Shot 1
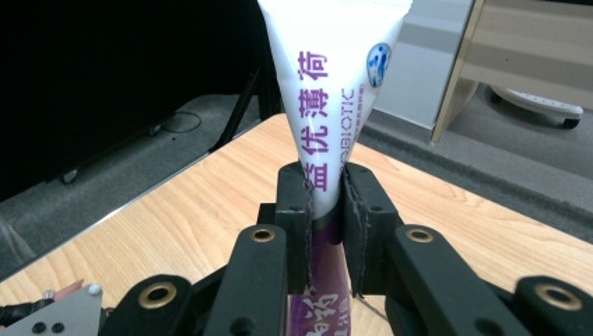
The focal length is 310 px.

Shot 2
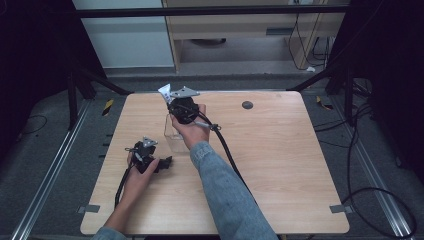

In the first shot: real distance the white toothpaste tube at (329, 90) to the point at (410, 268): 5 centimeters.
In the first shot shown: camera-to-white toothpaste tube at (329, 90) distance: 8 centimeters.
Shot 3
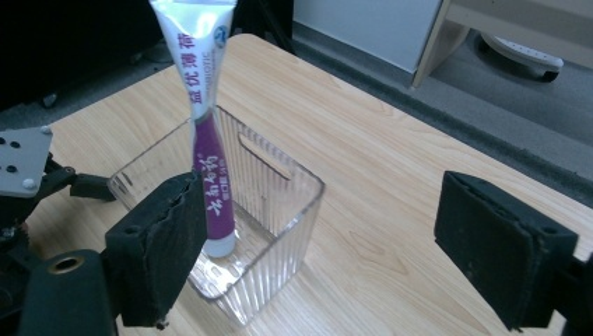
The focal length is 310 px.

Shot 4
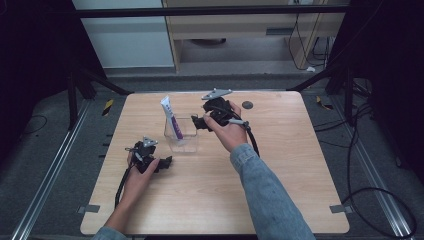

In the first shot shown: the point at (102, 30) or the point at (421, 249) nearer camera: The point at (421, 249).
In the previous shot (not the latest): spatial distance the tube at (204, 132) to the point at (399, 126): 27 centimeters.
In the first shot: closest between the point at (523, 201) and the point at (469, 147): The point at (523, 201).
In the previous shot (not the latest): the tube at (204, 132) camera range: 20 centimeters.
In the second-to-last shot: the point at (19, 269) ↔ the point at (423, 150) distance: 38 centimeters.
